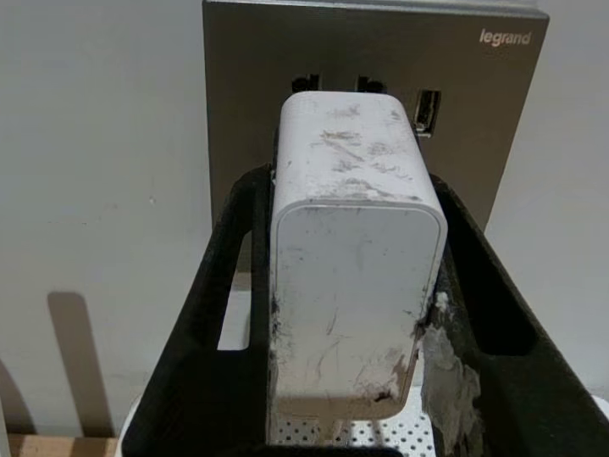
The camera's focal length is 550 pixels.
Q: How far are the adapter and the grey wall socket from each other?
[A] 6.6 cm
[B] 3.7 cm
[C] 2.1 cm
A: [A] 6.6 cm
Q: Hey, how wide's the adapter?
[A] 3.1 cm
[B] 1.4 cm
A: [A] 3.1 cm
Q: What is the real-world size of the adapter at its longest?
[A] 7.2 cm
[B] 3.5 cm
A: [A] 7.2 cm
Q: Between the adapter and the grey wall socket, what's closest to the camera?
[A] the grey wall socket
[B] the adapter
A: [B] the adapter
